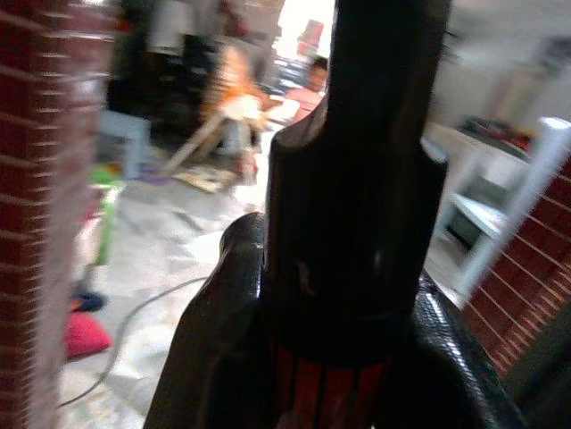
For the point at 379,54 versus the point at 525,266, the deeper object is the point at 525,266.
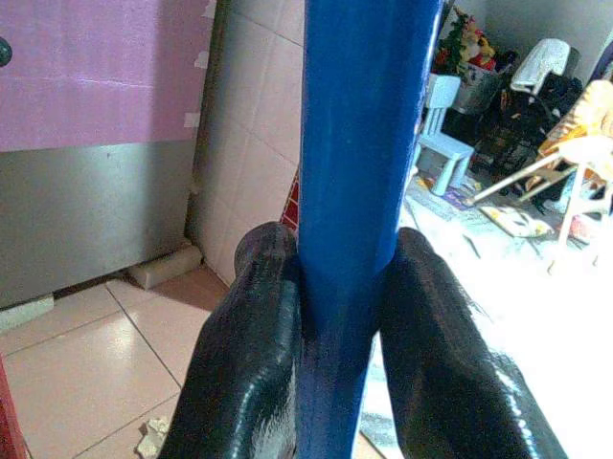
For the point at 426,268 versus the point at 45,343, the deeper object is the point at 45,343.
